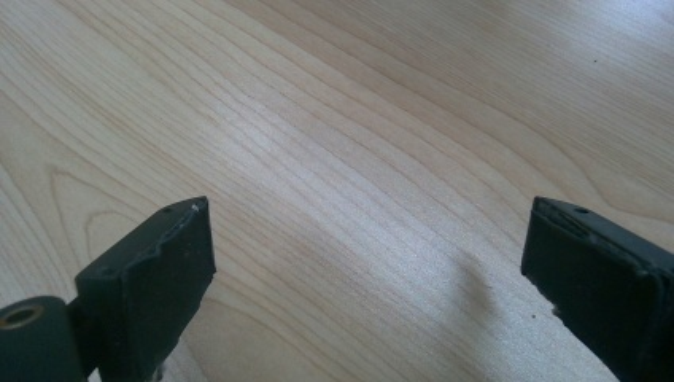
### Tell me the distance between pixel <563, 194> and pixel <466, 339>.
[A] 0.039 m
[B] 0.065 m
[B] 0.065 m

### How far into the scene is pixel <466, 339>, counting from the camera?
[A] 0.383 m
[B] 0.204 m
[C] 0.109 m
[D] 0.717 m
[C] 0.109 m

### Is the separation between pixel <134, 131> and the camera under 0.063 m?
[A] Yes
[B] No
[B] No

### what is distance of pixel <563, 194> to the camera
[A] 0.049 m
[B] 0.079 m
[C] 0.127 m
[D] 0.030 m
[C] 0.127 m

### Pixel <96, 242> from pixel <568, 172>, distance?
[A] 0.332 m
[B] 0.178 m
[C] 1.154 m
[D] 0.619 m
[B] 0.178 m

